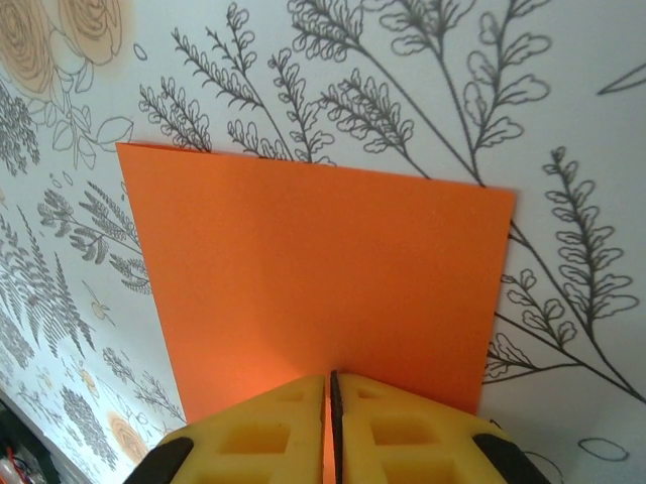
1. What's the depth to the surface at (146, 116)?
96 millimetres.
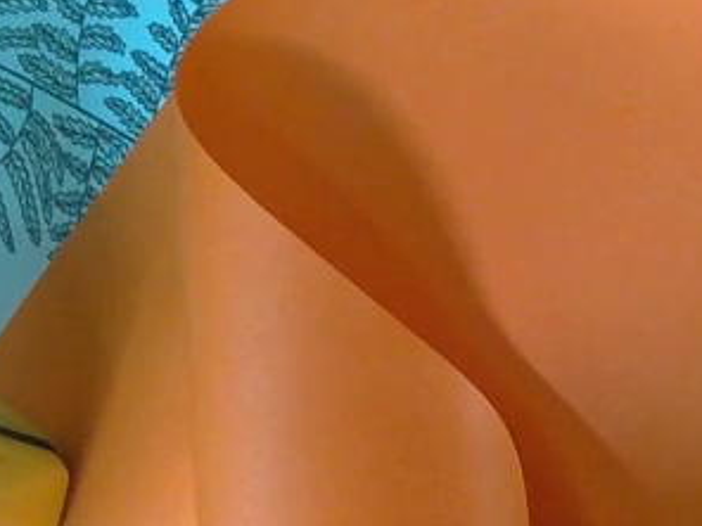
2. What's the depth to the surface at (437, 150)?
98 millimetres.
